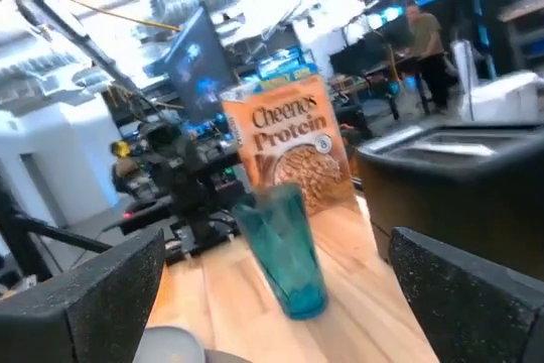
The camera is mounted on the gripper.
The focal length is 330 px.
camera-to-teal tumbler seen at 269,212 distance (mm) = 375
